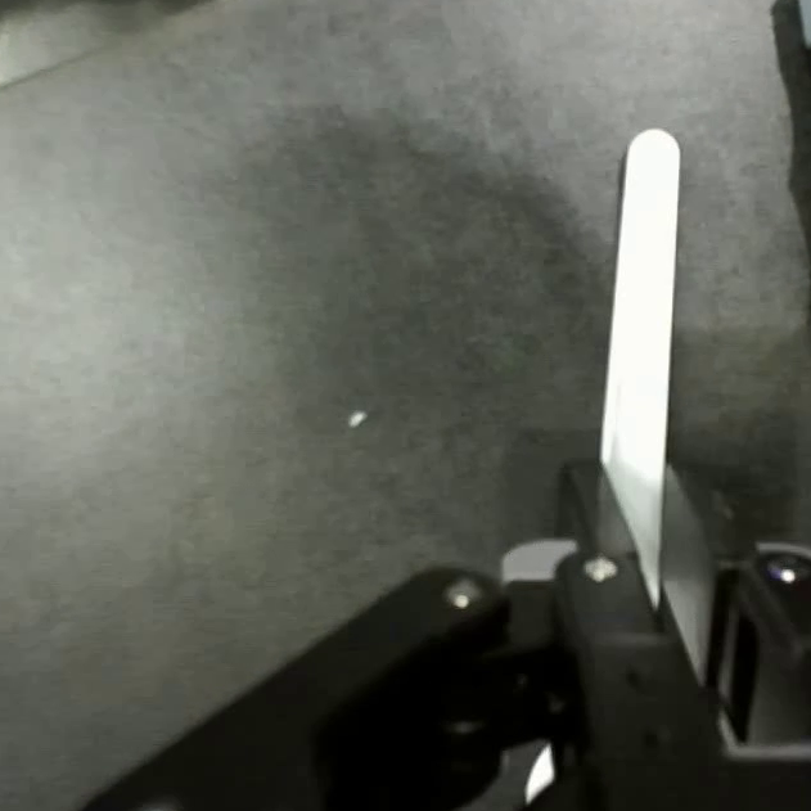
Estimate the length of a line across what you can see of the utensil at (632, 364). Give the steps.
True span ≈ 1.1 cm
Endpoints: (607, 363), (670, 366)
Span in pixels = √((670 - 607)² + (366 - 363)²) = 63 px
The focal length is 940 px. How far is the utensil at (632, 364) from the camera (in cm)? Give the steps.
Depth = focal length · true span / span in pixels = 940 · 1.1 / 63 = 16.4 cm
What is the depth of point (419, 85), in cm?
15.5
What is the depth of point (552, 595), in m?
0.129
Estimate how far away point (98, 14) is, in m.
0.941
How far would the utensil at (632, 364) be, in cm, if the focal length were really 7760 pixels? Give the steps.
Depth = focal length · true span / span in pixels = 7760 · 1.1 / 63 = 135.5 cm
